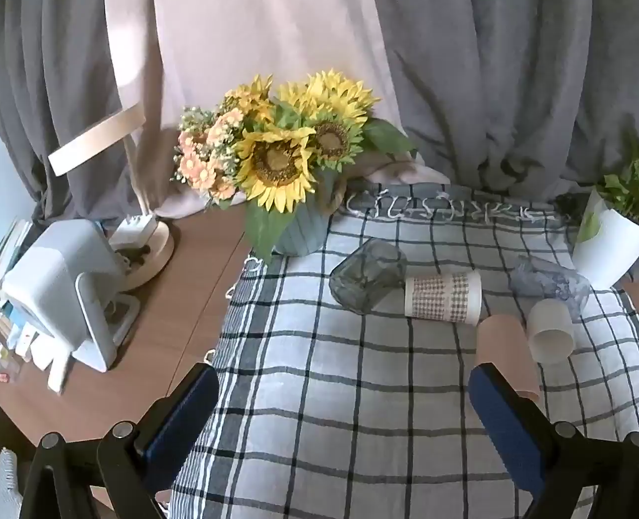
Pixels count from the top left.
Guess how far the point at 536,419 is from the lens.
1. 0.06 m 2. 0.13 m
1
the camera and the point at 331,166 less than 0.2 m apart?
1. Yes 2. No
2
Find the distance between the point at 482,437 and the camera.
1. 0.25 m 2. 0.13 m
1
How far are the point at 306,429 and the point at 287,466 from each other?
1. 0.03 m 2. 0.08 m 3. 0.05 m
3
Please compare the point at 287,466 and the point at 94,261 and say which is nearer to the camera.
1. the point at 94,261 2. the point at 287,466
2
